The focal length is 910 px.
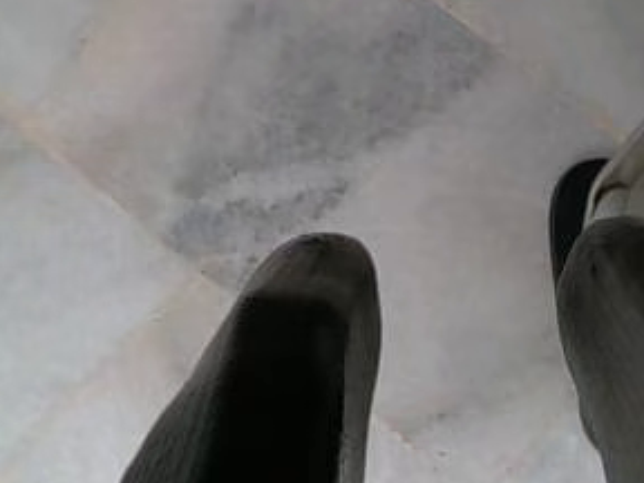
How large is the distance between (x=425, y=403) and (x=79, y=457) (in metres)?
0.27

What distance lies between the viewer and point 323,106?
64.6 centimetres

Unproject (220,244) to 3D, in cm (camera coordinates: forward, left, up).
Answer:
(67.4, 7.3, -0.2)

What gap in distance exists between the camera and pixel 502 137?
0.62 m

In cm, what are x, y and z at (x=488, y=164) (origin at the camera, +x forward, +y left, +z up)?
(62.4, -11.6, 5.4)

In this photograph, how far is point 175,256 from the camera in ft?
2.24

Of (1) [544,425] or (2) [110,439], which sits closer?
(1) [544,425]

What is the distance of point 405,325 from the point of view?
64.7cm

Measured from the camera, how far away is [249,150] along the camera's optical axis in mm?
662

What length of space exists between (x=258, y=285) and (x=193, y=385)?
1.4cm

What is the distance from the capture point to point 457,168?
629 millimetres

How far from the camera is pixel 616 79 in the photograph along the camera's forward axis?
1.970 feet

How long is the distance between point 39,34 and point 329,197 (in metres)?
0.25

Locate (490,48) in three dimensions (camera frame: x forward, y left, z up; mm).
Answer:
(617, -117, 134)

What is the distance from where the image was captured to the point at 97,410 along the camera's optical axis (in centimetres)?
70.8

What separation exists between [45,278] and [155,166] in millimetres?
122

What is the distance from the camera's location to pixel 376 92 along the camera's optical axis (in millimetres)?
637

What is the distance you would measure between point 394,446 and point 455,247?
0.15 metres

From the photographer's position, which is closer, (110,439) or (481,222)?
(481,222)

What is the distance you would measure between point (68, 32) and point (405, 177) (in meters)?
0.27
